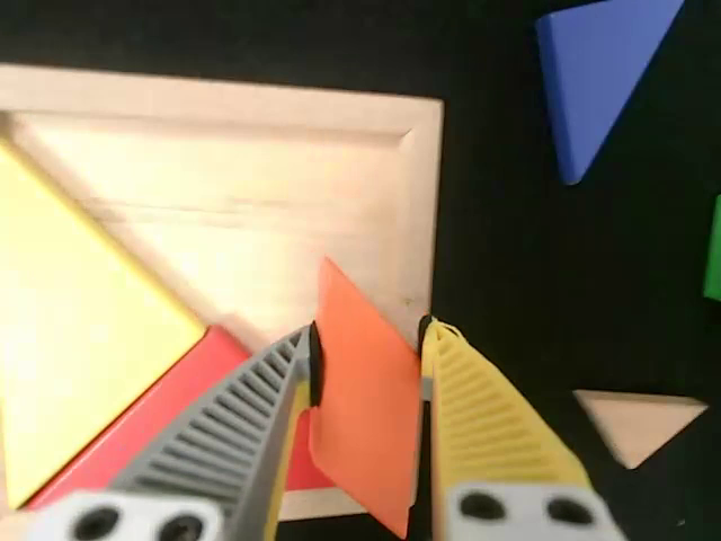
Operator: quick q: the spot at pixel x=401, y=131 farther from cam than the spot at pixel x=234, y=415?
Robot: Yep.
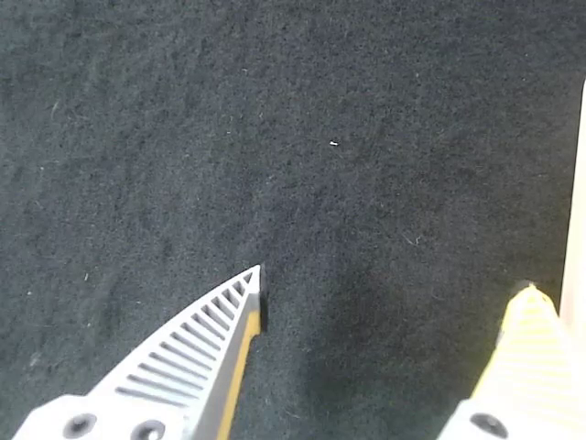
Operator: quick q: the spot at pixel x=460, y=376 farther from cam than the spot at pixel x=97, y=183?
Robot: Nope.
